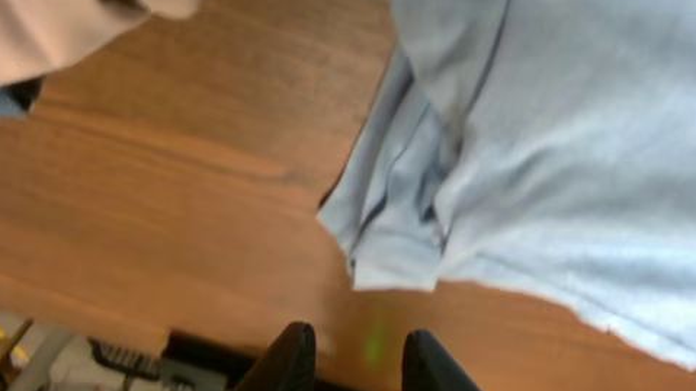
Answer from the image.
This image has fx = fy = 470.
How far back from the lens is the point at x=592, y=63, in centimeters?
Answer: 12.9 centimeters
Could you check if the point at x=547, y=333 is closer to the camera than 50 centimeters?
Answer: Yes
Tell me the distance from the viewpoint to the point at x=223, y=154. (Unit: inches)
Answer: 8.2 inches
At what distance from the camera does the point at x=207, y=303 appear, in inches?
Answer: 12.2 inches
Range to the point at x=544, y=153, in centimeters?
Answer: 14.6 centimeters
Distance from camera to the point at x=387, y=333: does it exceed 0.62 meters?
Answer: No
